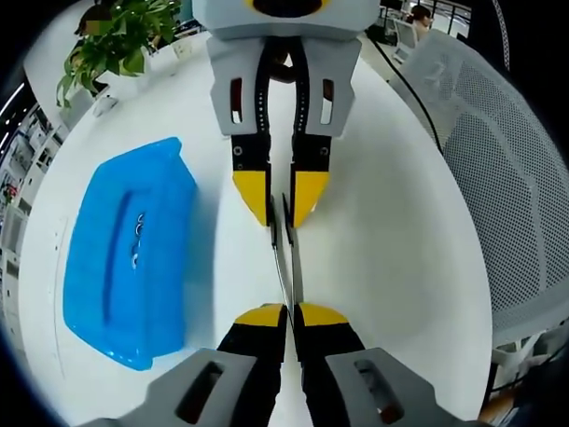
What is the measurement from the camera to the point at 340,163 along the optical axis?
176 millimetres

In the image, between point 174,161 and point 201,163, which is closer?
point 174,161

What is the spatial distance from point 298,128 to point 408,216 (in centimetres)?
11.8

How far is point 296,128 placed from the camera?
0.108m

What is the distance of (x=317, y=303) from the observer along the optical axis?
0.121 metres

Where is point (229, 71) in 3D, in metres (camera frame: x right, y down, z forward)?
(-0.031, -0.078, 0.085)

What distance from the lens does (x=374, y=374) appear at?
0.043m

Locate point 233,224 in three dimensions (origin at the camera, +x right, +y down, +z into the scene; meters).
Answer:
(-0.040, 0.008, 0.153)

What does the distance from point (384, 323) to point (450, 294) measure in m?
0.068

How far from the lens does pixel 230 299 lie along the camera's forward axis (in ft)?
0.412

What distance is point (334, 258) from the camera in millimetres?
135

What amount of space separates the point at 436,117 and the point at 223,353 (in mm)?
402

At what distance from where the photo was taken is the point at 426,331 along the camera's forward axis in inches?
3.94

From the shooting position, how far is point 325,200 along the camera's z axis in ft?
0.519

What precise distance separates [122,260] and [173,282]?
81 mm

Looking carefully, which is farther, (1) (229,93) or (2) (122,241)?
(2) (122,241)

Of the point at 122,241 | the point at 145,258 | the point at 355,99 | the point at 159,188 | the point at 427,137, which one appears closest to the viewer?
the point at 145,258

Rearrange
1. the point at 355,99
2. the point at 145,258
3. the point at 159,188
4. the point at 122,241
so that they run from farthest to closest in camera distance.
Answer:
the point at 355,99
the point at 122,241
the point at 159,188
the point at 145,258

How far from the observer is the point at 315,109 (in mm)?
98

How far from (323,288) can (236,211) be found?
91 millimetres

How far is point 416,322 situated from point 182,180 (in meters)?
0.216

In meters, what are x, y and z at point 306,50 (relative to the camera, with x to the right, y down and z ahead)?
(0.011, -0.087, 0.078)

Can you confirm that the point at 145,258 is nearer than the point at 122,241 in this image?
Yes
